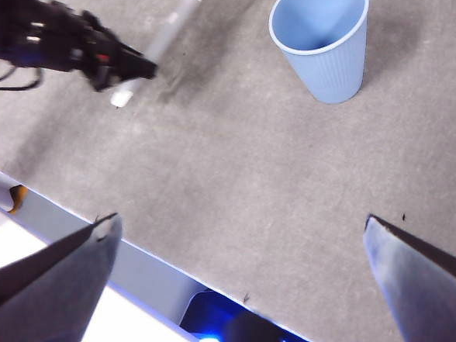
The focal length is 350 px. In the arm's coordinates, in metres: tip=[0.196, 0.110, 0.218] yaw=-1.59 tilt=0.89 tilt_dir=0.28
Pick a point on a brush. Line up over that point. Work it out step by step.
Brush: at (165, 36)
Going straight down, the gripper lands at: (323, 285)
Error right in the picture ≈ -0.195 m
Error up in the picture ≈ 0.343 m
Picture right, in the arm's axes = (cos(yaw), sin(yaw)) = (cos(-1.59), sin(-1.59)) = (-0.019, -1.000)
Picture up, in the arm's axes = (-sin(yaw), cos(yaw)) = (1.000, -0.019)
Move = error right * picture right + error up * picture up = -0.195 * (-0.019, -1.000) + 0.343 * (1.000, -0.019) = (0.347, 0.188) m
Goal = tip + move = (0.196, 0.110) + (0.347, 0.188) = (0.543, 0.298) m
Distance to move = sqrt(0.347^2 + 0.188^2) = 0.395 m
Lined up already (within 0.02 m)? 0.395 >= 0.02, so no
